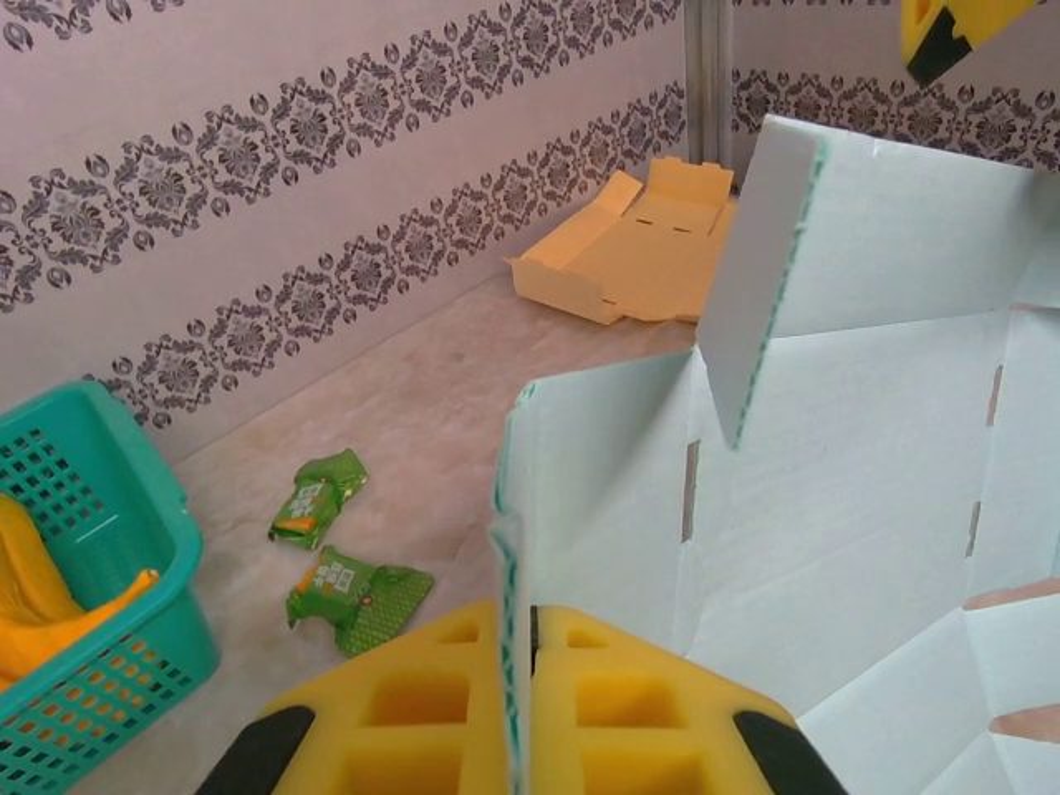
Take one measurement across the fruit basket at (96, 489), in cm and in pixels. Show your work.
Physical span ≈ 22.4 cm
Opposite edges: (109, 395), (109, 756)
Span in the image = 756 − 395 = 361 px
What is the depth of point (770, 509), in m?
0.140
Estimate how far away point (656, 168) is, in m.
0.713
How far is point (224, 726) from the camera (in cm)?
35.9
